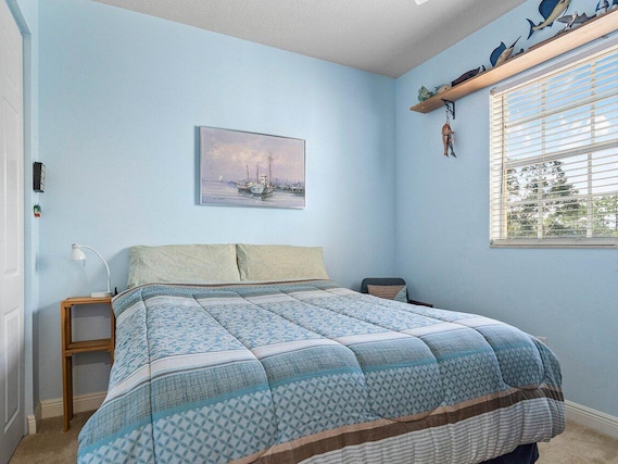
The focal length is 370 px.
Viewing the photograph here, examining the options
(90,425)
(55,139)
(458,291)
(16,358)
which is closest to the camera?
(90,425)

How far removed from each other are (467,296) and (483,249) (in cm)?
41

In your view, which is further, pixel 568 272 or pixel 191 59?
pixel 191 59

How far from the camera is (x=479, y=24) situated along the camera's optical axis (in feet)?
9.26

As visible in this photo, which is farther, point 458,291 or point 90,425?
point 458,291

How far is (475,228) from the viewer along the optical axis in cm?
293

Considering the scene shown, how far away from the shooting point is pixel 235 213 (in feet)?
9.98

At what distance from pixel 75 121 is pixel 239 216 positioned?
4.28 ft

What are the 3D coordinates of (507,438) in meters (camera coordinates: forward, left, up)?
(1.34, -0.72, -0.75)

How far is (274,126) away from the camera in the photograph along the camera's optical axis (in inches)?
126

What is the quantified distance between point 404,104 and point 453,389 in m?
3.07

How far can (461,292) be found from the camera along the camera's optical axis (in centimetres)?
305

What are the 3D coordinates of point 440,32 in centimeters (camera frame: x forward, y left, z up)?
(292, -104, 158)

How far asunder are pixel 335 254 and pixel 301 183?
741 mm

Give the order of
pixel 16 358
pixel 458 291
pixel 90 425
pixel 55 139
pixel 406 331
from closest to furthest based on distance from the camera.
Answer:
1. pixel 90 425
2. pixel 406 331
3. pixel 16 358
4. pixel 55 139
5. pixel 458 291

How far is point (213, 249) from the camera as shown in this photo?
2821mm

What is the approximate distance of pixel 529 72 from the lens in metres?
2.53

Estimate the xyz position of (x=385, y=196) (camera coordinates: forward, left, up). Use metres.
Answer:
(3.75, -0.77, 0.36)

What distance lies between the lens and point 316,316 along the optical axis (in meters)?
1.68

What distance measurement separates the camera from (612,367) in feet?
6.83

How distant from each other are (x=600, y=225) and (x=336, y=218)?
1.98 m

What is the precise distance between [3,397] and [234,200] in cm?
182

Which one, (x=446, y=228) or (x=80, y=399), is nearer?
(x=80, y=399)
